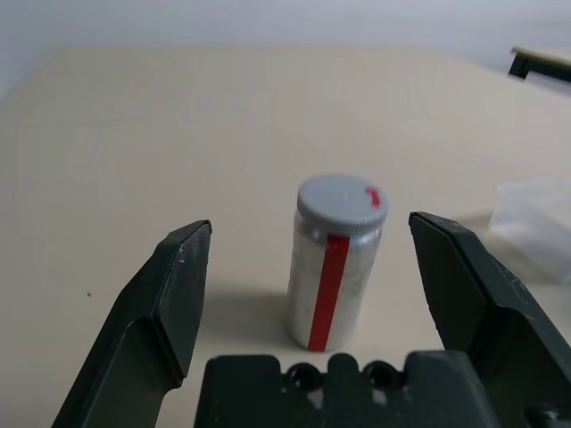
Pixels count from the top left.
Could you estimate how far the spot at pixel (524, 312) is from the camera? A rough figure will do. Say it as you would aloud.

seventy-three millimetres

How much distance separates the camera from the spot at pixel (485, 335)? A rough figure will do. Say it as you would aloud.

eighty millimetres

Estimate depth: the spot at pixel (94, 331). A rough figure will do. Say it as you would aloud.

two hundred thirty-six millimetres

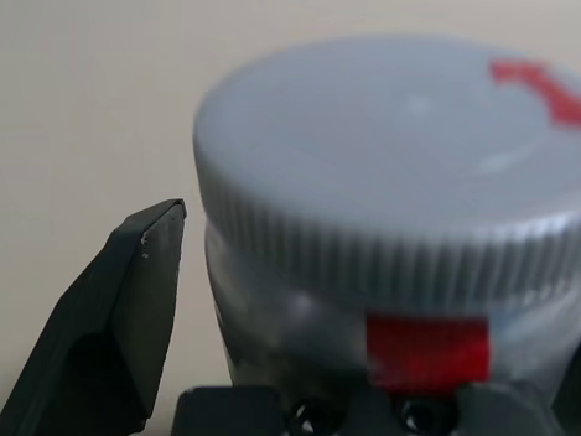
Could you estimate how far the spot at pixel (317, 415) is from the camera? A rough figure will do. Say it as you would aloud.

sixty-two millimetres

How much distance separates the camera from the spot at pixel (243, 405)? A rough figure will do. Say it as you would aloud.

sixty-two millimetres

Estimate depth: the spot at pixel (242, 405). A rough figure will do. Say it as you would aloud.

sixty-two millimetres

